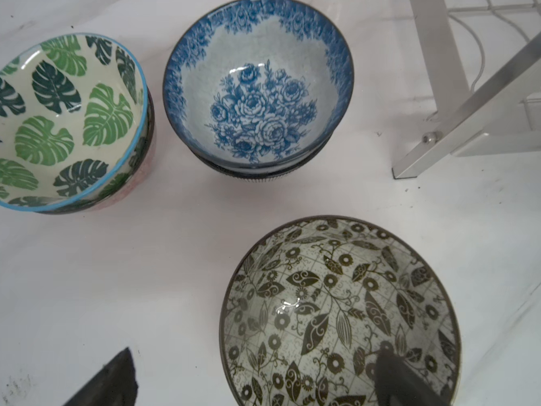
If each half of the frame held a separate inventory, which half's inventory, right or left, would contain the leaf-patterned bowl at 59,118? left
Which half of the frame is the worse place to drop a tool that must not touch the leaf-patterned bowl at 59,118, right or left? left
